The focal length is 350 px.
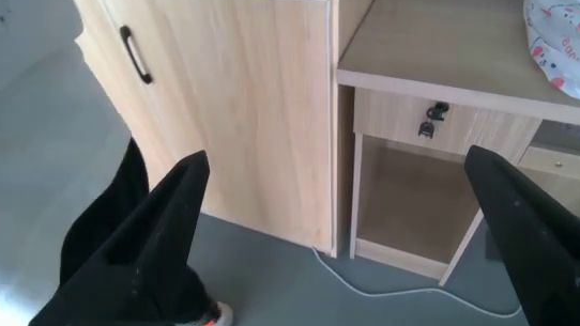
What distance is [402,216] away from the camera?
97.2 centimetres

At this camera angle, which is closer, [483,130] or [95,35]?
[483,130]

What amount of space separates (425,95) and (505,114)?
0.120 meters

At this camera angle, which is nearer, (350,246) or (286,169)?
(286,169)

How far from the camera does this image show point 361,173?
0.748 metres

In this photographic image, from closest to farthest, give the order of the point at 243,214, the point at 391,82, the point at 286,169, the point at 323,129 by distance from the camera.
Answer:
1. the point at 391,82
2. the point at 323,129
3. the point at 286,169
4. the point at 243,214

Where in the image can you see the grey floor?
(25, 137)

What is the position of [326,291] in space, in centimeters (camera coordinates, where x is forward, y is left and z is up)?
(96.9, -10.7, -36.4)

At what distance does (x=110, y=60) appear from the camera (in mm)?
726

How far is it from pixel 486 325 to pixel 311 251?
19.87 inches

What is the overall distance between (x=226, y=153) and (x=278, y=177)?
0.433 feet

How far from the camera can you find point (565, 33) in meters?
0.453

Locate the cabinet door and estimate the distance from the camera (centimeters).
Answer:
(239, 105), 68.1 centimeters

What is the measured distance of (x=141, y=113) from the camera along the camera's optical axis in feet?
2.671

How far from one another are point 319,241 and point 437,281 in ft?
1.184

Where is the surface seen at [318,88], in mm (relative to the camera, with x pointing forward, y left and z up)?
(587, -50, 123)

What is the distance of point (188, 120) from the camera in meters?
0.769

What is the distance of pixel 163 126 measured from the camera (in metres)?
0.821

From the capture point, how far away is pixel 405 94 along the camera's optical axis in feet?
1.737
